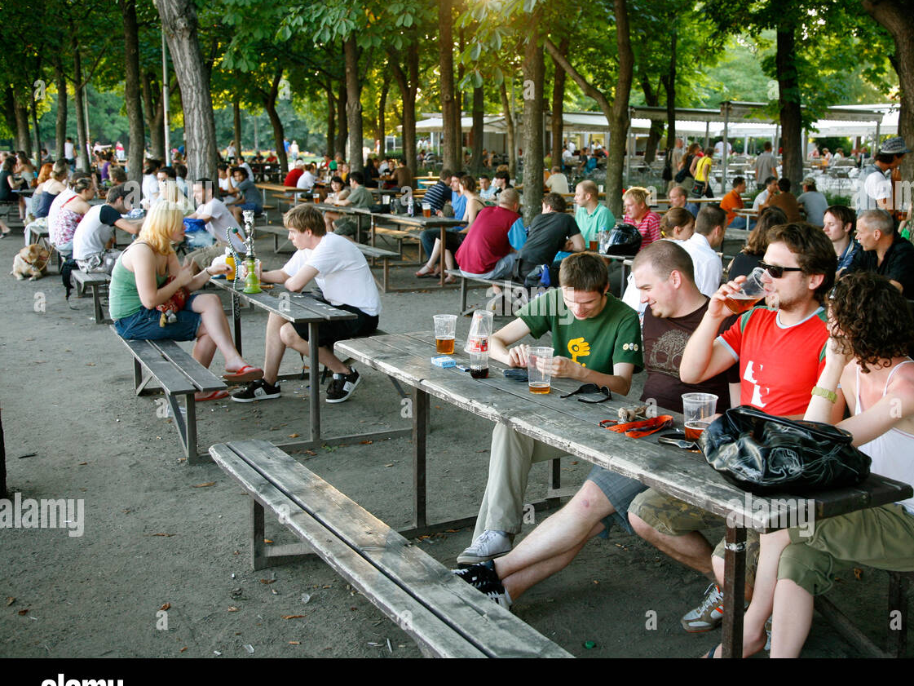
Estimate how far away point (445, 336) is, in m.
4.45
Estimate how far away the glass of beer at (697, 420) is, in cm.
303.9
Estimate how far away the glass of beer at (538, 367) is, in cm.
373.2
